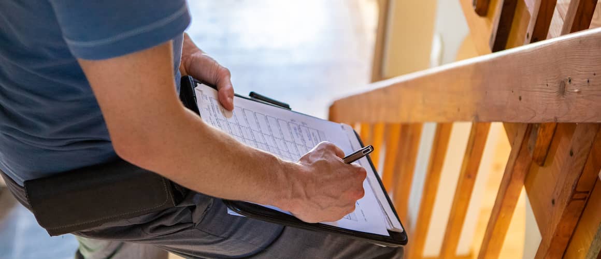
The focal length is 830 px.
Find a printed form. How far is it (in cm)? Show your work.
Location: (292, 145)
Edge pixels: (198, 83), (398, 224)
Apparent size = sqrt((398 - 198)**2 + (224 - 83)**2) = 245 px
True size ~ 31.4 cm
Distance = focal length * true size / apparent size = 830 * 31.4 / 245 = 106.4 cm
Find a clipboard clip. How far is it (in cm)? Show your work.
Location: (269, 100)
Edge pixels: (248, 94), (291, 109)
Apparent size = sqrt((291 - 248)**2 + (109 - 94)**2) = 46 px
True size ~ 6.5 cm
Distance = focal length * true size / apparent size = 830 * 6.5 / 46 = 117.3 cm
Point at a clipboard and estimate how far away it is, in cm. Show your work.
Location: (282, 216)
Edge pixels: (180, 94), (401, 245)
Apparent size = sqrt((401 - 180)**2 + (245 - 94)**2) = 268 px
True size ~ 31.6 cm
Distance = focal length * true size / apparent size = 830 * 31.6 / 268 = 97.9 cm
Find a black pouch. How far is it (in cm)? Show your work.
Location: (103, 191)
Edge pixels: (36, 217), (197, 113)
Apparent size = sqrt((197 - 36)**2 + (217 - 113)**2) = 192 px
True size ~ 22.5 cm
Distance = focal length * true size / apparent size = 830 * 22.5 / 192 = 97.3 cm
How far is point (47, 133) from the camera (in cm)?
94.8
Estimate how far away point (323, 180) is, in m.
0.981
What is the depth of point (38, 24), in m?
0.838
